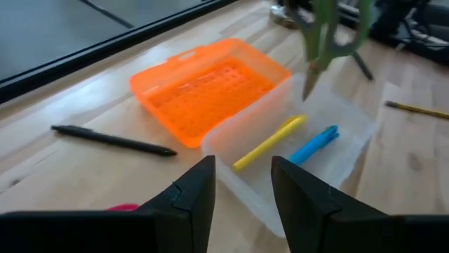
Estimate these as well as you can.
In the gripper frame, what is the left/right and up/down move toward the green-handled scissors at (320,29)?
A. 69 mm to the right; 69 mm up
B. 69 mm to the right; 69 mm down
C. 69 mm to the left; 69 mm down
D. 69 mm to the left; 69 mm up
A
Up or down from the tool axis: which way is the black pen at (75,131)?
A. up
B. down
B
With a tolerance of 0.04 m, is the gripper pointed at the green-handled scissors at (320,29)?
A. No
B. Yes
A
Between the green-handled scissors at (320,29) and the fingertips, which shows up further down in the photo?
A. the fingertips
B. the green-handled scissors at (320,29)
A
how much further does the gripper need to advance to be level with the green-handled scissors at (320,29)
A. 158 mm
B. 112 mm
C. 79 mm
B
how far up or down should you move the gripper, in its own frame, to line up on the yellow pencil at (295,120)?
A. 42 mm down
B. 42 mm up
A
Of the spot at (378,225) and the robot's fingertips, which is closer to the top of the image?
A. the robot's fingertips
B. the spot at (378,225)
A
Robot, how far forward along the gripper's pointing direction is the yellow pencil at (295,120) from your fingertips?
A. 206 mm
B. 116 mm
A
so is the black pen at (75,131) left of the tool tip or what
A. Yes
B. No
A
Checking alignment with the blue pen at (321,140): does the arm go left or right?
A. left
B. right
B
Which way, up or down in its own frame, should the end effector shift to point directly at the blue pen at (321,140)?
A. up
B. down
B
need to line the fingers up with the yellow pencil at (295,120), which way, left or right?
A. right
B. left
A
